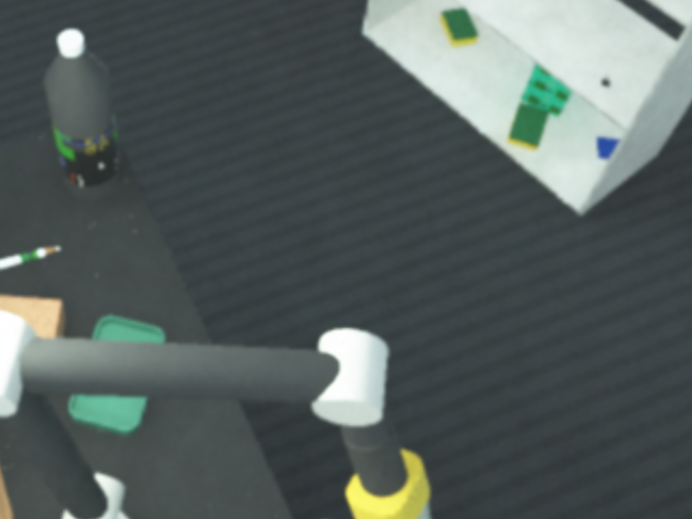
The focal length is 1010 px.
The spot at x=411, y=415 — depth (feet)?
7.2
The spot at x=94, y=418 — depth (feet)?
4.3
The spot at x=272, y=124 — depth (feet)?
8.3
